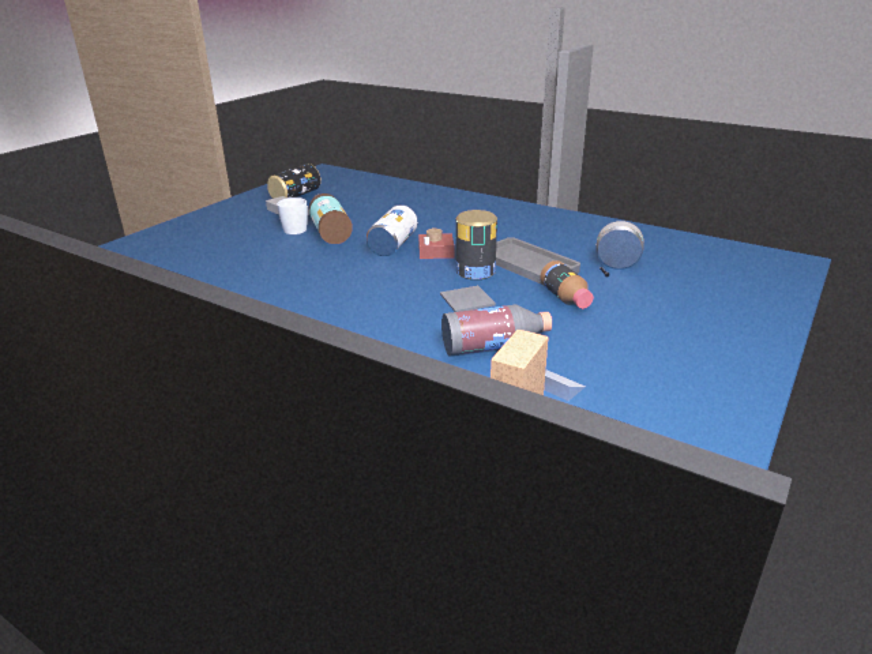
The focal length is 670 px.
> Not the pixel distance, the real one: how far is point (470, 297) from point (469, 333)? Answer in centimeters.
19.8
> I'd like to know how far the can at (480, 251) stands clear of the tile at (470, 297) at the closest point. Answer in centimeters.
2.8
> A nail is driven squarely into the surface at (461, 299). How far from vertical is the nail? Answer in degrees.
0
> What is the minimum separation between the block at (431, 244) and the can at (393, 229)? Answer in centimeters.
2.0
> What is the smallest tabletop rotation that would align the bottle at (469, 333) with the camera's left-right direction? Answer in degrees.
14
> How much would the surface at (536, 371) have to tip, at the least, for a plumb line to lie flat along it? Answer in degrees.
0
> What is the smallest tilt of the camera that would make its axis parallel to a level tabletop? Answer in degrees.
30
